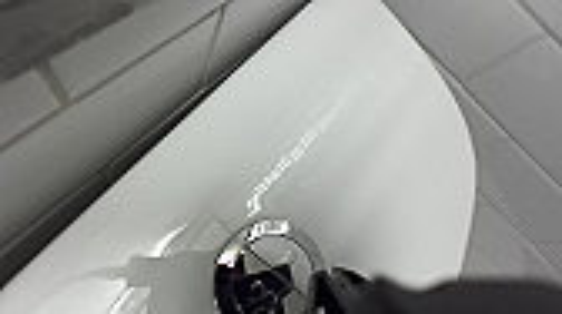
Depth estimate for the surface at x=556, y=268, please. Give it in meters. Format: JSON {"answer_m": 0.378}
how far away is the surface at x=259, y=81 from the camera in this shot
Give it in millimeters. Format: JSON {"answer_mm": 193}
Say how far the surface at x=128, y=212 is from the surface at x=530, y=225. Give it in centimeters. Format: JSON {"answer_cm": 43.5}
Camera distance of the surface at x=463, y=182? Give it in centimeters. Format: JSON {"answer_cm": 22.3}
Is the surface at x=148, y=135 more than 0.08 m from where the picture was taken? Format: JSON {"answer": true}
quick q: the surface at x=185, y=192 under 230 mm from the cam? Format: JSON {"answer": true}
